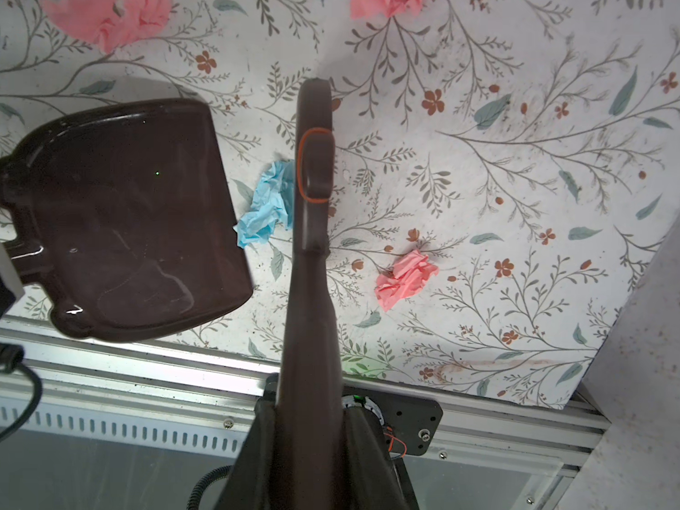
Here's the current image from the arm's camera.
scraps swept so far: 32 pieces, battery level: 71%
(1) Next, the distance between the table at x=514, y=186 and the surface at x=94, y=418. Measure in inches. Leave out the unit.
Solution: 18.7
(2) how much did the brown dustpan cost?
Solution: i can't tell its price from a photo.
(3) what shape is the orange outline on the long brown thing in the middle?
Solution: it's a stretched-out oval.
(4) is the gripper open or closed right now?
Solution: it looks closed around the long brown handle.
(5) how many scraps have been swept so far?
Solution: 32 pieces
